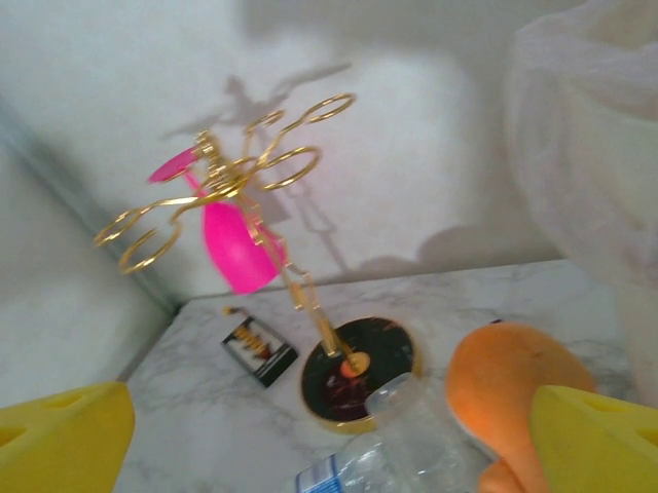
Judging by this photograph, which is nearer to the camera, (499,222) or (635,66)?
(635,66)

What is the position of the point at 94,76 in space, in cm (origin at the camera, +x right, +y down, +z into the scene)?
(-32.2, -23.8, 55.0)

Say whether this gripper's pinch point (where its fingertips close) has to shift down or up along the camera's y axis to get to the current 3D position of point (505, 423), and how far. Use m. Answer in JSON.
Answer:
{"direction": "down", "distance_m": 0.096}

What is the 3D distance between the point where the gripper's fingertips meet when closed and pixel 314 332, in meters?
0.52

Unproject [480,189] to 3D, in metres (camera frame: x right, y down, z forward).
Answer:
(0.182, -0.072, 0.484)

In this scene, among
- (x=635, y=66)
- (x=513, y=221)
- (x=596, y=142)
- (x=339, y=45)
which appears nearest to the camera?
(x=635, y=66)

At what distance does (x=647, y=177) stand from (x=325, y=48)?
0.36 metres

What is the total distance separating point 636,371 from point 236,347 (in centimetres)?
50.5

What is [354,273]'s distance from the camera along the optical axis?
65.6 centimetres

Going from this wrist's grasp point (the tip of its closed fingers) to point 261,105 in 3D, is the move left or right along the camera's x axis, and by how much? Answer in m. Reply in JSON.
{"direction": "left", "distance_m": 0.083}

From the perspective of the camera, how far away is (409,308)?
549 millimetres

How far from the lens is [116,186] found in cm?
69.7

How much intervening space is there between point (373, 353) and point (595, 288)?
259 mm

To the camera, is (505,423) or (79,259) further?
(79,259)

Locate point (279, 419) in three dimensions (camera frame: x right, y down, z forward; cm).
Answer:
(-6.2, 21.2, 50.4)

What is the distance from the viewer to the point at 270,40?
43.9 centimetres

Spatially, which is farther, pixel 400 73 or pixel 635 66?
pixel 400 73

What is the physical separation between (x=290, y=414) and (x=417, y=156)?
35.2 centimetres

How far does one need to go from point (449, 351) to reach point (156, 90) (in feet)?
1.63

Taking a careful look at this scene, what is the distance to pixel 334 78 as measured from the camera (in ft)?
1.46

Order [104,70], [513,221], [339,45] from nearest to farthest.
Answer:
[339,45] < [513,221] < [104,70]

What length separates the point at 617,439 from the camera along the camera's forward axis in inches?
2.64

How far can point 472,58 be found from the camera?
1.281 feet

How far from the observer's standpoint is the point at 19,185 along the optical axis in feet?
2.25

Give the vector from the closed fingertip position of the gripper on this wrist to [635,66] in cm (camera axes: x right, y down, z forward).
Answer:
(9.5, -9.3, 3.2)

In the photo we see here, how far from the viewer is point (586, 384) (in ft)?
1.04

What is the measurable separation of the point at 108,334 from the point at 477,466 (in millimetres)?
720
